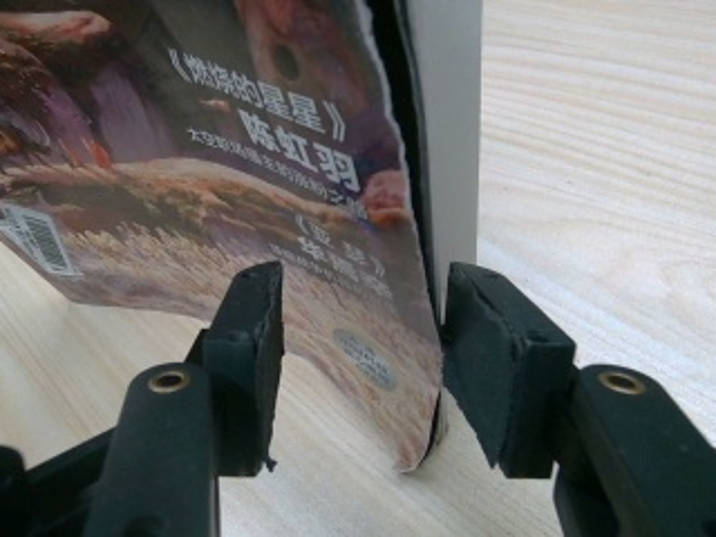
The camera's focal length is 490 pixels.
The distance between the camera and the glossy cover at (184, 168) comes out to 0.104 m.
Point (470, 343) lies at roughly 0.087 m from the camera.
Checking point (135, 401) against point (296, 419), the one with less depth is point (135, 401).
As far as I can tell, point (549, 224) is 0.199 m from the camera.
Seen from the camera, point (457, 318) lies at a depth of 0.091 m.
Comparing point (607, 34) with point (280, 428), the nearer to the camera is point (280, 428).
